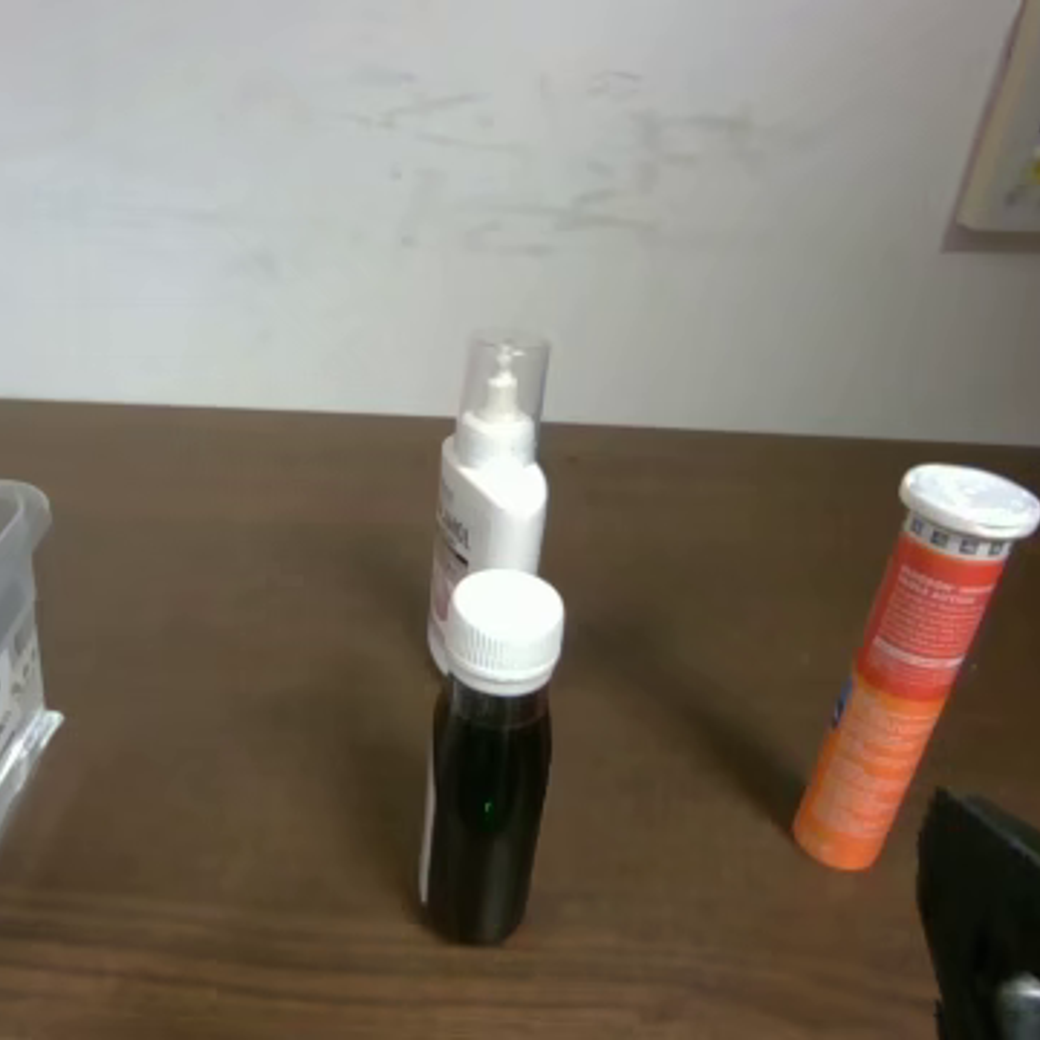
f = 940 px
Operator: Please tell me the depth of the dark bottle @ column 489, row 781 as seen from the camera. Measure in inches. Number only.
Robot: 9.7
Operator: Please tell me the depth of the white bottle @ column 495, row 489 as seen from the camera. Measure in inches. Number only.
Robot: 13.3
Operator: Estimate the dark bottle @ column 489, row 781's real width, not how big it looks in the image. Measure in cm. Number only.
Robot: 3.1
